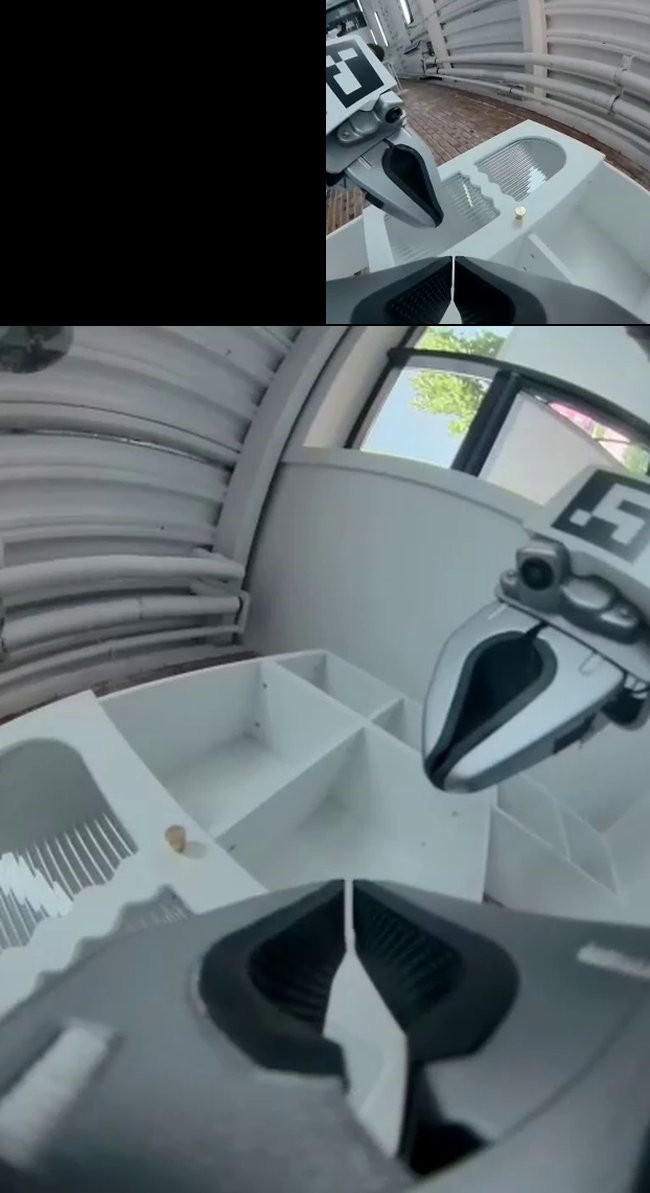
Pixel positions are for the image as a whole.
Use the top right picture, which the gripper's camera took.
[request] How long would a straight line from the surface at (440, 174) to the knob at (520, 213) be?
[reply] My estimate is 24.6 cm.
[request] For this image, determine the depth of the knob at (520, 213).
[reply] Estimated at 29.5 cm.
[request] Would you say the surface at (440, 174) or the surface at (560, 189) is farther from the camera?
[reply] That's the surface at (440, 174).
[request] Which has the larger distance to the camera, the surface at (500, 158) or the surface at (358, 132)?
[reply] That would be the surface at (500, 158).
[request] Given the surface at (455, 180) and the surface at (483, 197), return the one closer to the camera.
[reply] That's the surface at (483, 197).
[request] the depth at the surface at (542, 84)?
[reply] Estimated at 109.2 cm.
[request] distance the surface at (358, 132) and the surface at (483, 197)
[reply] My estimate is 29.6 cm.
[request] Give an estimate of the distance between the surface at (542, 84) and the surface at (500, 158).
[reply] That's roughly 90.0 cm.
